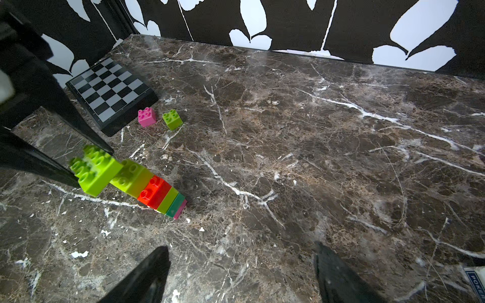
Input: Which of the pink brick at (147, 116) or the long lime brick at (172, 194) could the wrist camera touch with a shorter straight move?
(A) the pink brick
(B) the long lime brick
Output: B
Input: In a camera coordinate system whose z axis points into the scene, would the small lime brick at (130, 180) sit at a higher z than the pink brick at (147, 116)?
(A) yes
(B) no
Output: B
Input: Would nudging the pink brick at (147, 116) a little to the right in the camera's view make the gap between the pink brick at (147, 116) and the gripper larger or smaller?
(A) smaller
(B) larger
Output: A
Input: From the camera's view, which way would the pink brick at (147, 116) have to be slid to move it toward the gripper, left or right?
(A) left
(B) right
Output: B
